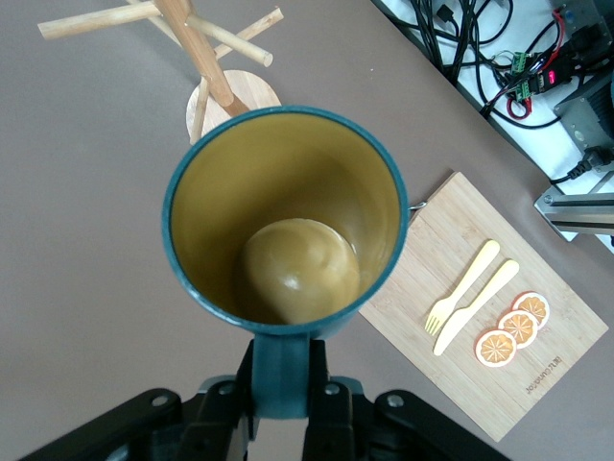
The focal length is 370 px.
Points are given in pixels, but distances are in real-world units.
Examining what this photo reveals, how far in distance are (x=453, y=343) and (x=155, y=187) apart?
1.548ft

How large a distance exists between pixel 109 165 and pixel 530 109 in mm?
603

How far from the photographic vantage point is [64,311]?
51.2cm

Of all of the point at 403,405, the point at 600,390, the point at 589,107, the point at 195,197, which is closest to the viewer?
the point at 403,405

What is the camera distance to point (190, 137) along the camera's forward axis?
0.50 metres

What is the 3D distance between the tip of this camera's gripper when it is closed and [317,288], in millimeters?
43

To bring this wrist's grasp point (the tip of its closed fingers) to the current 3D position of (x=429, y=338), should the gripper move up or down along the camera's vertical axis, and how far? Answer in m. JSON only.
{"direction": "down", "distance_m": 0.086}

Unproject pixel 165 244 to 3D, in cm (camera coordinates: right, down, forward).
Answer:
(-4.5, 0.3, 11.4)

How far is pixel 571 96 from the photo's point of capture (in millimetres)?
519

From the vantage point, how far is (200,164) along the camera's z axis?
0.13 metres

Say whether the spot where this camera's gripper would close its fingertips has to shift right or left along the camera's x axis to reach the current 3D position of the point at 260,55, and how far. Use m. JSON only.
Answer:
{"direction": "left", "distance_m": 0.025}

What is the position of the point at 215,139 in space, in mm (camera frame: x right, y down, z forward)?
(-32, -33, 127)

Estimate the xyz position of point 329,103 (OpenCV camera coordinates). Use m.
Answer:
(0.027, -0.183, 0.516)

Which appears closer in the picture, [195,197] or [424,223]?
[195,197]

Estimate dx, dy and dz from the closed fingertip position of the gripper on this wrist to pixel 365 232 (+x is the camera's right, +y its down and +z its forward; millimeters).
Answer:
(35, -63, 2)

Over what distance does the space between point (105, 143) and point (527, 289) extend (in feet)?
2.06

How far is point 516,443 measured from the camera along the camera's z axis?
560 mm

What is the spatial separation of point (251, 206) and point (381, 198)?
0.06 metres

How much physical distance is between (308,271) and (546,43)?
0.58 meters

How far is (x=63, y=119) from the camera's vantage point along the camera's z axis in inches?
19.59

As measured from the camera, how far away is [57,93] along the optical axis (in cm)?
49.6

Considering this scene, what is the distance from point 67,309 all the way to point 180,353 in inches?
6.58

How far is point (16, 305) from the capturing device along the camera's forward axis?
508mm

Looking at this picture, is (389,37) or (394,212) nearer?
(394,212)

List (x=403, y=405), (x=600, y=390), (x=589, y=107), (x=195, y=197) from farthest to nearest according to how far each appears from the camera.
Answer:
1. (x=600, y=390)
2. (x=589, y=107)
3. (x=195, y=197)
4. (x=403, y=405)

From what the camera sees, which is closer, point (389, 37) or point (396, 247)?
point (396, 247)

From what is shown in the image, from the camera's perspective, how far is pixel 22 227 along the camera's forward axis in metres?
0.50
